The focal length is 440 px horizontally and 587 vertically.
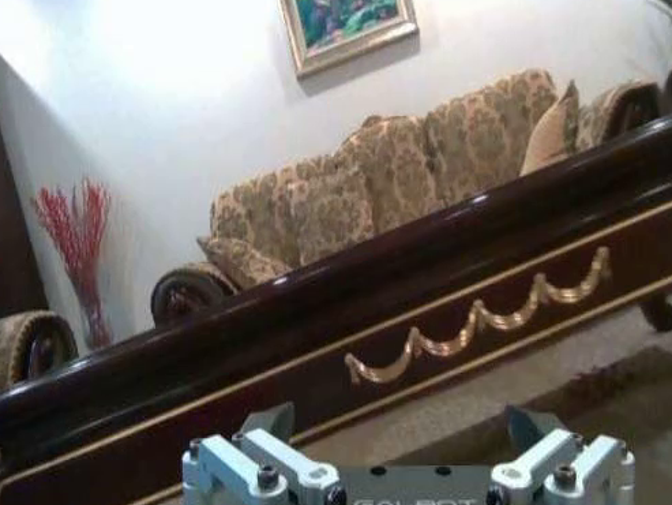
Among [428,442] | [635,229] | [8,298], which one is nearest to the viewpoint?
[635,229]

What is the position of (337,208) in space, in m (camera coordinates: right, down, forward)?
(0.012, -0.173, 2.325)

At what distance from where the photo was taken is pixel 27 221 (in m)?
2.933

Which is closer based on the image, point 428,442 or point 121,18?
point 428,442

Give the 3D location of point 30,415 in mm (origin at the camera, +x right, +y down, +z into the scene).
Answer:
(-496, 201, 759)

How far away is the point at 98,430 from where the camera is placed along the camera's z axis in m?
0.766

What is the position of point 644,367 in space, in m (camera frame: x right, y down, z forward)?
(0.912, 0.255, 1.211)

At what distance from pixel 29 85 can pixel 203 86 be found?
107.8 centimetres

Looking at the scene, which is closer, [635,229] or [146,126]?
[635,229]

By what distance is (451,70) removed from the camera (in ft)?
9.056

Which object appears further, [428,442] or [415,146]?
[415,146]

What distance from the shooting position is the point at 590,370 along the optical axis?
1322 mm

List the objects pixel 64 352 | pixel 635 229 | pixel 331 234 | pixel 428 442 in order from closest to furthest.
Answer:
pixel 635 229
pixel 428 442
pixel 64 352
pixel 331 234

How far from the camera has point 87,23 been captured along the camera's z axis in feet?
9.590

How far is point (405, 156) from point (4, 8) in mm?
2579

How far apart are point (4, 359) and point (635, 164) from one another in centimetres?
168.4

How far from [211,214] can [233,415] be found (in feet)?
6.374

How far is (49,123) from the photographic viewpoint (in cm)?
293.2

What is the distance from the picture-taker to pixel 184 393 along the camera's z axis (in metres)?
0.756

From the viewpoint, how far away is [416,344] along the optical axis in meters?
0.729

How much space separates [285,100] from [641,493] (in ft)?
8.139

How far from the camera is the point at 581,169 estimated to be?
68.4cm

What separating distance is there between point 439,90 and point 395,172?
0.613 m
